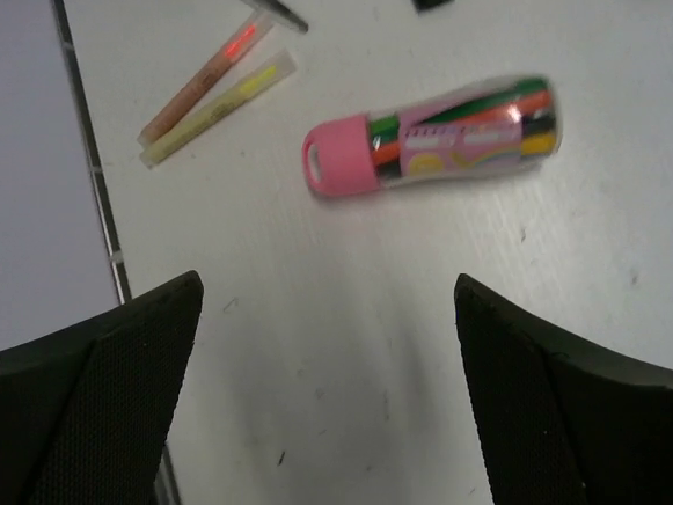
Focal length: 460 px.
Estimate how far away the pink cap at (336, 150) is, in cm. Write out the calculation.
Real size ≈ 4.0 cm
Edge pixels: (331, 121), (345, 194)
Apparent size = √((345 − 331)² + (194 − 121)²) = 74 px
Depth = focal length × real size / apparent size = 460 × 4.0 / 74 = 24.9 cm
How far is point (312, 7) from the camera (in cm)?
28.8
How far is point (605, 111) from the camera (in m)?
0.25
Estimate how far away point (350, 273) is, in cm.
27.1
